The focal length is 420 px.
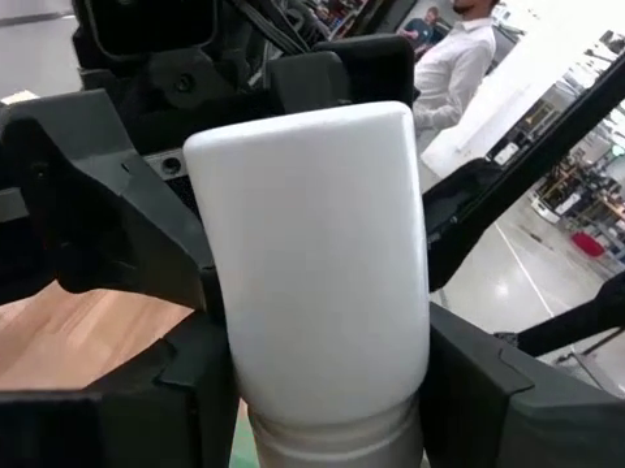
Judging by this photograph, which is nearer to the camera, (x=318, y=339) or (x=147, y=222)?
(x=318, y=339)

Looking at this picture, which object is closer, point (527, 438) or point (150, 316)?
point (527, 438)

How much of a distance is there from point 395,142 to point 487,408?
4.5cm

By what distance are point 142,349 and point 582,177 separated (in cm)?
515.9

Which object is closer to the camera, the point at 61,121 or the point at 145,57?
the point at 61,121

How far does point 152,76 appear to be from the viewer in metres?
0.153

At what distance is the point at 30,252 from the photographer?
136 millimetres

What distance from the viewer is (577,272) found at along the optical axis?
14.916 ft

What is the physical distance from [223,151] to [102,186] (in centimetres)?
6.1

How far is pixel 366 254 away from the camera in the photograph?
2.85 inches

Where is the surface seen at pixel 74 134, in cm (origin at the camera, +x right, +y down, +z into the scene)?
(-6.6, -2.8, 11.3)

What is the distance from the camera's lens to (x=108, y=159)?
4.55 inches

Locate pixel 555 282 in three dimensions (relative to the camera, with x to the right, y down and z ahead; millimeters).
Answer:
(2312, 467, 4136)

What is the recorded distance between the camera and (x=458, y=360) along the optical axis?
74 mm

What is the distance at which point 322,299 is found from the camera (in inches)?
2.83

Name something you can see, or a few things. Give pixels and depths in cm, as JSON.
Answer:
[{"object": "white cap", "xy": [311, 247], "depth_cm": 7.0}]

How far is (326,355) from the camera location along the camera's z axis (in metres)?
0.073
